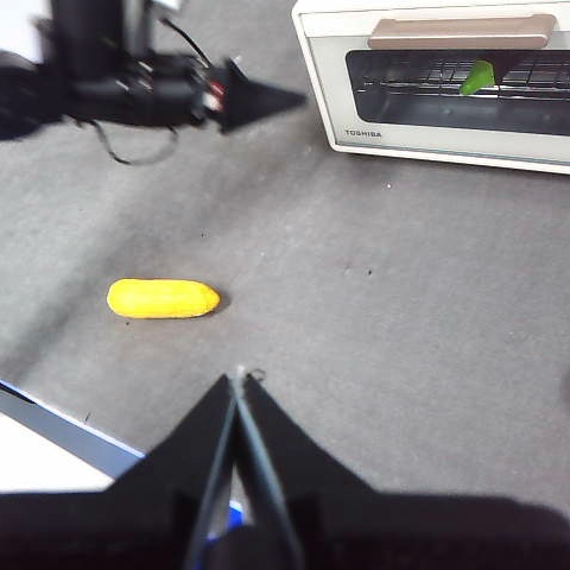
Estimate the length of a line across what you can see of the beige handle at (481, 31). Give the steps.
True size ~ 12.9 cm
Edges: (373, 33), (551, 31)
Size in pixels = sqrt((551 - 373)**2 + (33 - 31)**2) = 178 px
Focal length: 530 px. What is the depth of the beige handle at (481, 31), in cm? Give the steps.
Distance from the camera = focal length * true size / size in pixels = 530 * 12.9 / 178 = 38.4 cm
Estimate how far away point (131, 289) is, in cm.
58.3
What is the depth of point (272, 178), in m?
0.661
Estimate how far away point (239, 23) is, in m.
0.879
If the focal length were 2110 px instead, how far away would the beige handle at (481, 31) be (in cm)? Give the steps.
Distance from the camera = focal length * true size / size in pixels = 2110 * 12.9 / 178 = 152.9 cm
